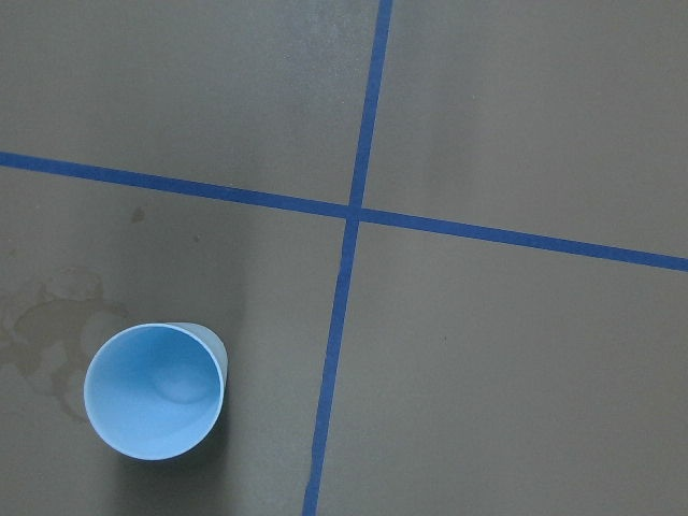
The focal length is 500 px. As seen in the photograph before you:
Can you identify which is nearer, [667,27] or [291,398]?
[291,398]

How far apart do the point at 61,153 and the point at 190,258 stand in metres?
0.12

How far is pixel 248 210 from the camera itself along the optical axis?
1.212ft

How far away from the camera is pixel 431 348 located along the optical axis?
381 millimetres

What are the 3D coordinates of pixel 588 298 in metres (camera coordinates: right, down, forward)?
(0.193, 0.033, 0.392)

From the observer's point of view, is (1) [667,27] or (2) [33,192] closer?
(2) [33,192]

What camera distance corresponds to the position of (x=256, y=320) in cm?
37.0

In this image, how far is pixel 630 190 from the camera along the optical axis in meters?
0.40

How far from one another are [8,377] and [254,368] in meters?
0.17

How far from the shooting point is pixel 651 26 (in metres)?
0.40

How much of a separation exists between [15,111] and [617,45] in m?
0.46

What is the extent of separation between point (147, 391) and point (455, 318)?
23.1 centimetres

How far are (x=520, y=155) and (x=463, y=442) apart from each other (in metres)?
0.23

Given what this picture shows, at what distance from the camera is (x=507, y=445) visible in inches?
15.18

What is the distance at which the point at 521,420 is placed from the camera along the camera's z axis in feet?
1.27

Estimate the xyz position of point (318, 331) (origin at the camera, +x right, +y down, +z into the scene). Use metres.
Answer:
(-0.019, 0.057, 0.374)

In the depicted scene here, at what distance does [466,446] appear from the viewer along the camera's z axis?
1.256ft

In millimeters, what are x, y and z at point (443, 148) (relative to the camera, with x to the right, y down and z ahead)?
(77, -83, 383)

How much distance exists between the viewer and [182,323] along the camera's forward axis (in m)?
0.34

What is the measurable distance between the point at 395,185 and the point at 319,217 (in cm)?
6.3
